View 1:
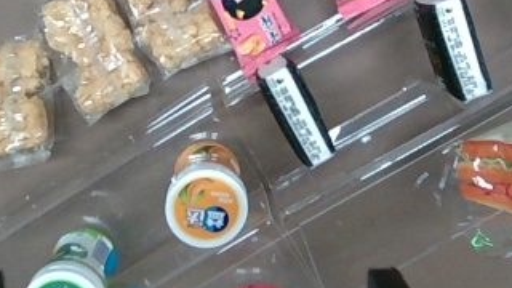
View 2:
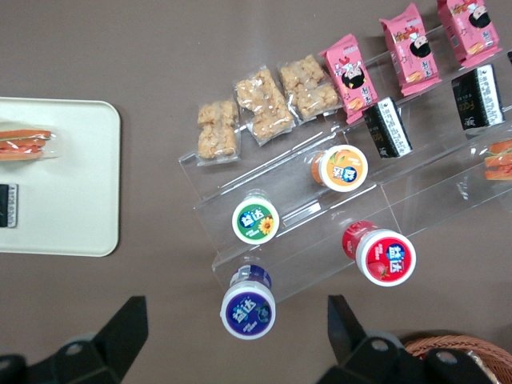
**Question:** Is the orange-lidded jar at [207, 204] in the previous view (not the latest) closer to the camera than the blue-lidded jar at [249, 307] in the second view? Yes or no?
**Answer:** No.

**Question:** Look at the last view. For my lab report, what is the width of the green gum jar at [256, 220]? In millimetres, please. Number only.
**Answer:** 56

